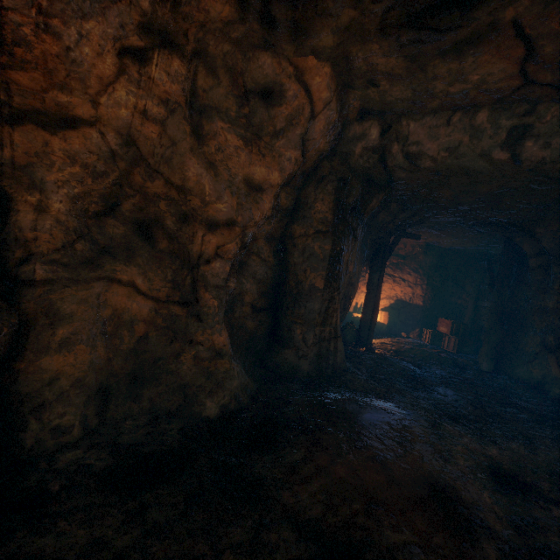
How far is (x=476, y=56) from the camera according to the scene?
360cm

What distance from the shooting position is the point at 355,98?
4.70 meters

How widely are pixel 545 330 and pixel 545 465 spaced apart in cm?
510

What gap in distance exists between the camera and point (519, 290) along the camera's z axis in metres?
9.45

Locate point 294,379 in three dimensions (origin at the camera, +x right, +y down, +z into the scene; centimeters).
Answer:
(29, 203, 572)

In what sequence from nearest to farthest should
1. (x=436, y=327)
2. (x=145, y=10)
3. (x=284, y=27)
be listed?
1. (x=145, y=10)
2. (x=284, y=27)
3. (x=436, y=327)

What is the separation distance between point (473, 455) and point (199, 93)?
20.2 ft

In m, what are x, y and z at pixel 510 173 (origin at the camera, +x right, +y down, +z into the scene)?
(4.18, -1.93, 5.08)

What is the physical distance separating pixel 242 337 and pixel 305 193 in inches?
127

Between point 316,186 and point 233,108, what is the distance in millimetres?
2272

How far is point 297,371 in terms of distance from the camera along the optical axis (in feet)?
19.1

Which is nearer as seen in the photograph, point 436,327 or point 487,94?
point 487,94

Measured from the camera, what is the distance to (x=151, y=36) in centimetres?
304

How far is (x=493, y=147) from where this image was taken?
4707mm

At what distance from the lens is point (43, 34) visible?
7.20ft

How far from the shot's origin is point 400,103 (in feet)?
15.4

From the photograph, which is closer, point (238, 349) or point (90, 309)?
point (90, 309)

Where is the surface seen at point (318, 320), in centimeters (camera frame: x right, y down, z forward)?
(80, 86, 592)

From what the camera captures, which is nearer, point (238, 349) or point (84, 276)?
point (84, 276)

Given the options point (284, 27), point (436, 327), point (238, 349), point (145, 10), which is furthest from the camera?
point (436, 327)

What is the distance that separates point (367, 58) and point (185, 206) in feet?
10.4

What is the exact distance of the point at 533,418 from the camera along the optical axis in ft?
18.8

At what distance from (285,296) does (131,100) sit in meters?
4.03
